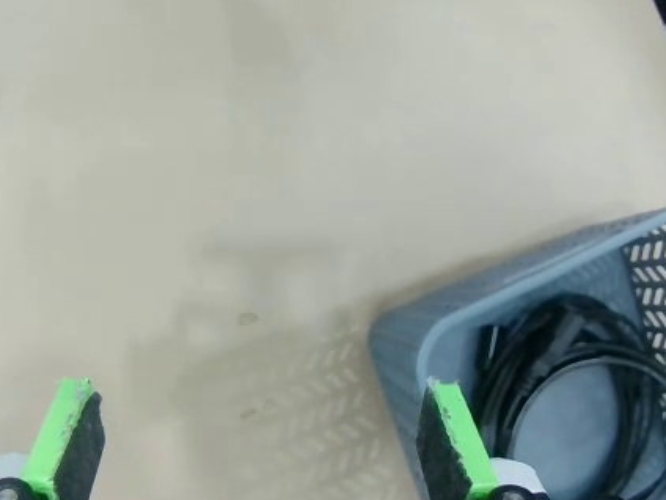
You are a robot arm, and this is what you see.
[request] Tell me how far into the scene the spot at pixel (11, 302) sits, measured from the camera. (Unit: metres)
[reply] 0.317 m, roughly.
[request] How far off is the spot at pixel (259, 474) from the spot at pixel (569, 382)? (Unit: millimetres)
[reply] I'd say 221 mm.
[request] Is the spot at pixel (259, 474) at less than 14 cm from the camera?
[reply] no
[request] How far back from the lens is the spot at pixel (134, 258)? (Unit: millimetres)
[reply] Around 332 mm.
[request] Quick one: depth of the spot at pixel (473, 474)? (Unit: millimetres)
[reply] The camera is 102 mm from the spot at pixel (473, 474).
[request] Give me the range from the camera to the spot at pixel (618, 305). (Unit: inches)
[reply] The camera is 15.1 in from the spot at pixel (618, 305).
